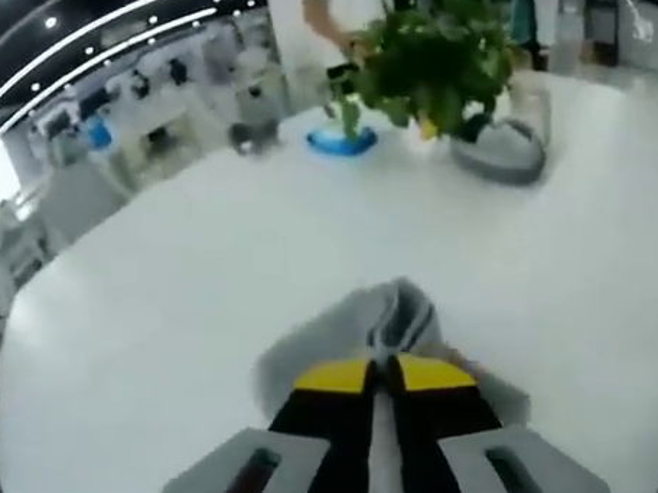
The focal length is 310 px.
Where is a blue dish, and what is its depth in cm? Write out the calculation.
Location: (325, 141)
Edge pixels: (309, 143), (376, 141)
Size in the image = √((376 − 309)² + (143 − 141)²) = 67 px
Physical size ≈ 16.2 cm
Distance = focal length × physical size ÷ size in the image = 310 × 16.2 ÷ 67 = 75.0 cm
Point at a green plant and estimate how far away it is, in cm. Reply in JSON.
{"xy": [437, 56], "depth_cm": 43.2}
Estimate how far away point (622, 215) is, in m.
0.392
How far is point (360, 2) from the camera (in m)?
1.164
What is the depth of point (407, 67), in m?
0.454
